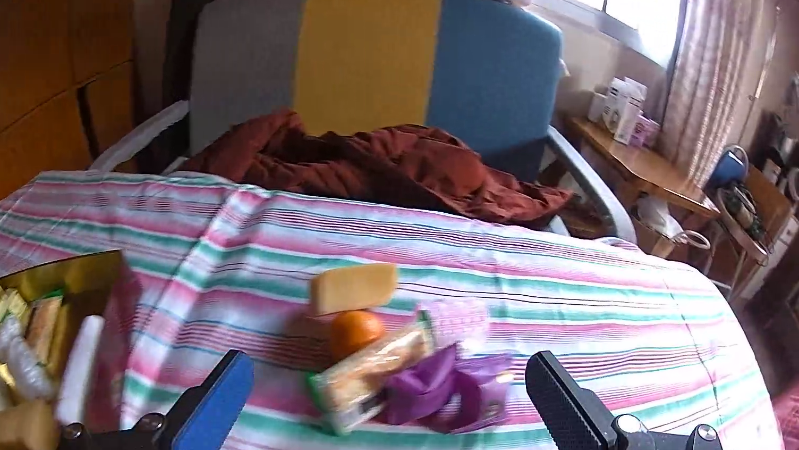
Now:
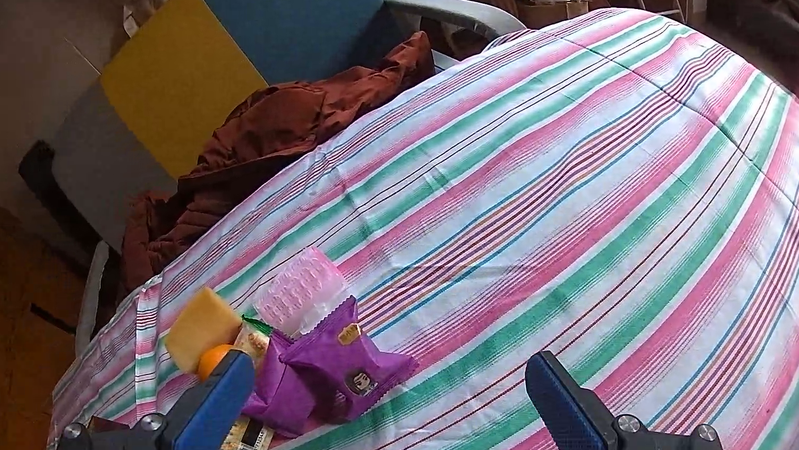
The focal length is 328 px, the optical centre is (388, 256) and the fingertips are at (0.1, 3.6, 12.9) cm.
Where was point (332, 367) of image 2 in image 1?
[486, 391]
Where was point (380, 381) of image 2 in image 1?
[495, 417]
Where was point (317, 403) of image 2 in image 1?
[438, 409]
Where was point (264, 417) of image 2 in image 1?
[408, 398]
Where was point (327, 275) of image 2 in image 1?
[481, 327]
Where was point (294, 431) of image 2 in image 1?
[400, 419]
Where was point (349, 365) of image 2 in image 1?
[494, 396]
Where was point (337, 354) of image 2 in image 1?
[492, 385]
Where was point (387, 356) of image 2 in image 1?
[505, 403]
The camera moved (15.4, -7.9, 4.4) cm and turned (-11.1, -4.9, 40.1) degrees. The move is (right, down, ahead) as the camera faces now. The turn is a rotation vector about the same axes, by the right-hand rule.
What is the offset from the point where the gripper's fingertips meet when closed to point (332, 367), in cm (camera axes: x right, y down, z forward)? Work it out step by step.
Match in image 1: (486, 391)
Lens distortion: too large to triangulate
Estimated depth ≈ 17.6 cm
Right of the camera ≈ -3.2 cm
Down from the camera ≈ 6.3 cm
Offset = (right, down, depth) - fingertips = (-3.2, 6.3, 17.6) - (0.1, 3.6, 12.9) = (-3.3, 2.7, 4.7) cm
Would the fingertips close on that exact spot? no
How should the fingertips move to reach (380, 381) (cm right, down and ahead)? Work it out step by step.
Match in image 1: (495, 417)
Lens distortion: too large to triangulate
Estimated depth ≈ 18.3 cm
Right of the camera ≈ -0.5 cm
Down from the camera ≈ 7.3 cm
Offset = (right, down, depth) - fingertips = (-0.5, 7.3, 18.3) - (0.1, 3.6, 12.9) = (-0.6, 3.7, 5.4) cm
Would the fingertips close on that exact spot? no
